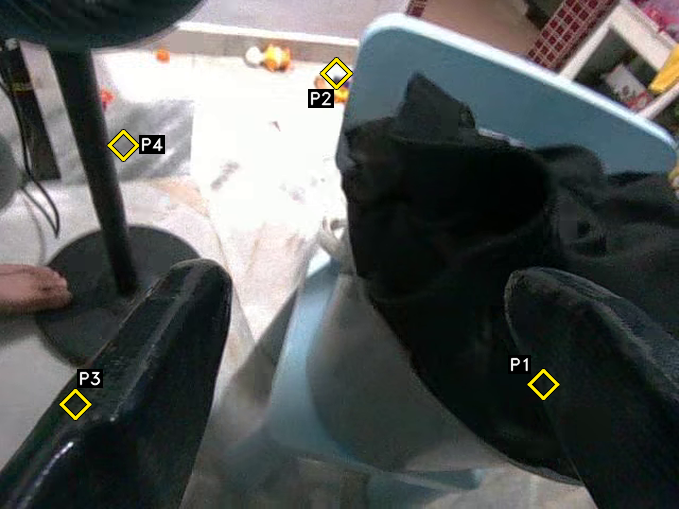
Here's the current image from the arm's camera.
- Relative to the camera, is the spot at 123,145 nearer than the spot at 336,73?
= Yes.
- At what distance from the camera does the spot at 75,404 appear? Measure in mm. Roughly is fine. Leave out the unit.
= 57
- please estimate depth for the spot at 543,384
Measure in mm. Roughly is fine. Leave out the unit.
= 88
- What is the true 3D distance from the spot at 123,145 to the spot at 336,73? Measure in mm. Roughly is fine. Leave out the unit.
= 691
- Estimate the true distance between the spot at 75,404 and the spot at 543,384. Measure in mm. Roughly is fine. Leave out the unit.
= 83
